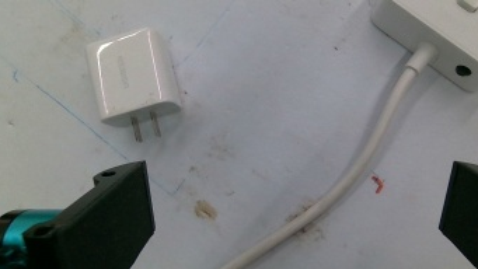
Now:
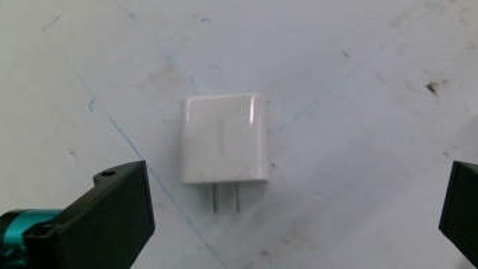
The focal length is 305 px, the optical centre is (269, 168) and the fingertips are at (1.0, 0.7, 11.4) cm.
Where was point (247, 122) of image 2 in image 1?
[144, 54]
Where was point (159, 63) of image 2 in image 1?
[65, 24]
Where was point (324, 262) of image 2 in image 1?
[245, 165]
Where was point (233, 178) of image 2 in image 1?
[140, 106]
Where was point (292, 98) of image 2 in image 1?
[191, 29]
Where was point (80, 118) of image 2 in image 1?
[9, 90]
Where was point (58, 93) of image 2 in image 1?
out of view
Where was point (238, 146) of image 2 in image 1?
[140, 76]
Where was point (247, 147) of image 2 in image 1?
[147, 76]
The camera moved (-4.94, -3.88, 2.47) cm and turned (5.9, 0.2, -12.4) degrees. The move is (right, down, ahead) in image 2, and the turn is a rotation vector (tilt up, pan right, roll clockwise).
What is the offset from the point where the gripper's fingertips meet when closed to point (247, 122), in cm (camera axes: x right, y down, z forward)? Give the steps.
In image 1: (144, 54)
Lens distortion: small
With the camera's turn undone = (144, 54) rotated by (-5.9, -0.2, 12.4) degrees = (170, 65)
Parallax in x = 170 - 247 = -77 px
Pixels from centre = 170 - 269 = -99 px
Depth = (focal length * move right - pixels from centre * move ahead) / parallax = (305 * (-4.94) - (-99) * 2.47) / (-77) = (-1506.7 - (-244.53)) / (-77) = -1262.17 / (-77) = 16.4 cm
Right of the camera = (x - centre x) * depth / focal length = (247 - 269) * 16.4 / 305 = -1.2 cm
Down from the camera = (y - centre y) * depth / focal length = (122 - 168) * 16.4 / 305 = -2.5 cm
From the fingertips = (right, down, depth) - fingertips = (-1.2, -2.5, 16.4) - (1.0, 0.7, 11.4) = (-2.2, -3.2, 5.0) cm
Between the fingers? no
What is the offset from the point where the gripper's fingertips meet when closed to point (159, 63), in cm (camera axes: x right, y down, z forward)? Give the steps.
In image 1: (65, 24)
Lens distortion: small
With the camera's turn undone = (65, 24) rotated by (-5.9, -0.2, 12.4) degrees = (104, 22)
Parallax in x = 104 - 159 = -55 px
Pixels from centre = 104 - 269 = -165 px
Depth = (focal length * move right - pixels from centre * move ahead) / parallax = (305 * (-4.94) - (-165) * 2.47) / (-55) = (-1506.7 - (-407.55)) / (-55) = -1099.15 / (-55) = 20.0 cm
Right of the camera = (x - centre x) * depth / focal length = (159 - 269) * 20.0 / 305 = -7.2 cm
Down from the camera = (y - centre y) * depth / focal length = (63 - 168) * 20.0 / 305 = -6.9 cm
From the fingertips = (right, down, depth) - fingertips = (-7.2, -6.9, 20.0) - (1.0, 0.7, 11.4) = (-8.2, -7.6, 8.6) cm
Between the fingers? no
